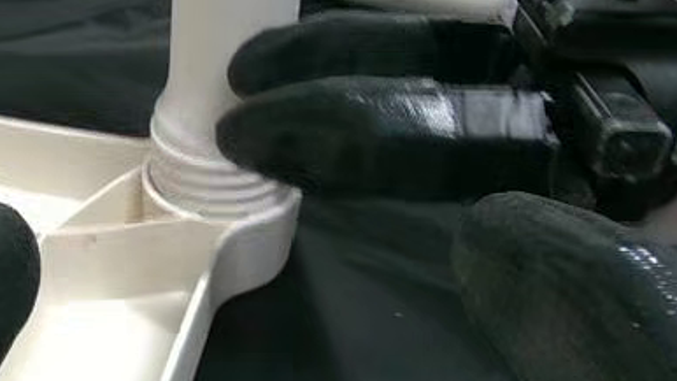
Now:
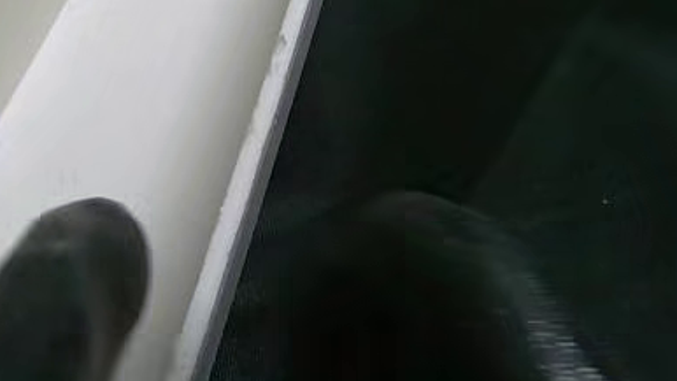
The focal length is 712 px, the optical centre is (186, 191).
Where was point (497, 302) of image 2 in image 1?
on the gripper
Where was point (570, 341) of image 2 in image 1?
on the gripper
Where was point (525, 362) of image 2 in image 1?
on the gripper
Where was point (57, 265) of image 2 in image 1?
on the gripper
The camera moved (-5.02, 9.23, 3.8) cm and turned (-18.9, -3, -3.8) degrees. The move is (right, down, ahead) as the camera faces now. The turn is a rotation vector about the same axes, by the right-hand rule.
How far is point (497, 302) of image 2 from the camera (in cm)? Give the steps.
Match in image 1: it moves with the camera, so can't triangulate
Estimated depth: about 6.5 cm
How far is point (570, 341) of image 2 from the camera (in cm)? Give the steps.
Match in image 1: it moves with the camera, so can't triangulate
Estimated depth: about 6.3 cm
